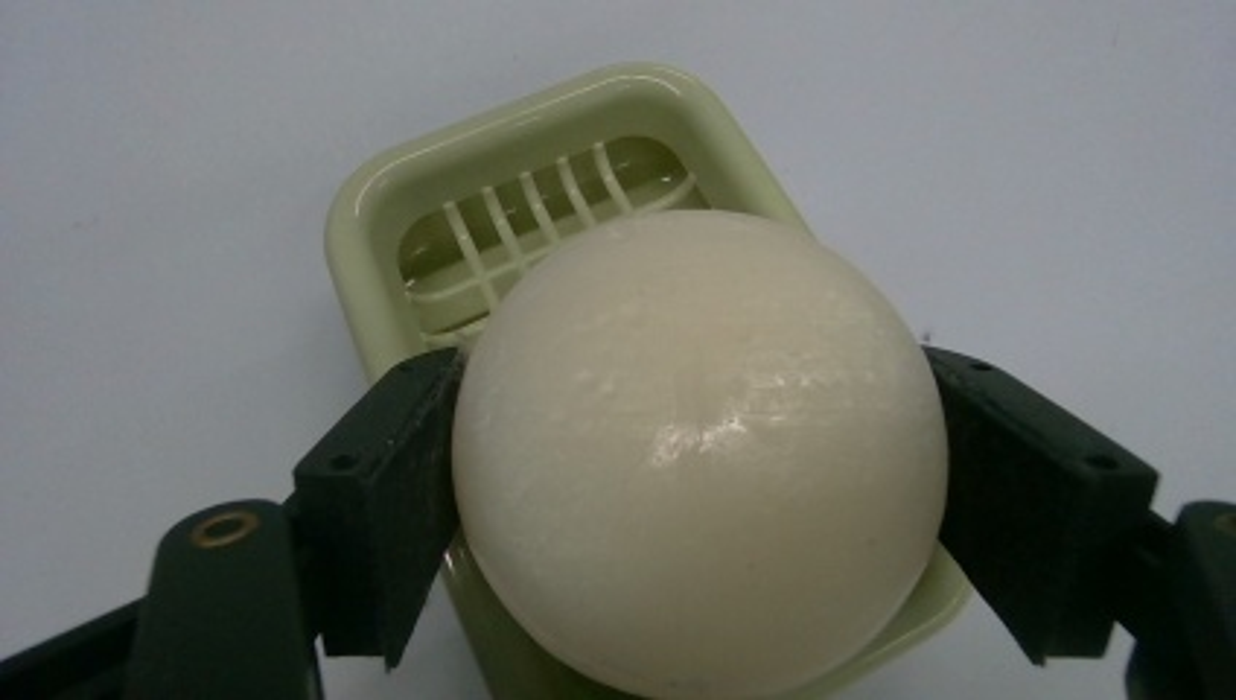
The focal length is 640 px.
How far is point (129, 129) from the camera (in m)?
0.166
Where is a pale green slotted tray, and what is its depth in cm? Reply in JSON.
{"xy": [625, 144], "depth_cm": 14.2}
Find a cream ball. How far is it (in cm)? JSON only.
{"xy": [701, 459], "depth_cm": 7.0}
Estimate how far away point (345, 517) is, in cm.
6.5
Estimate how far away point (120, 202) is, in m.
0.158
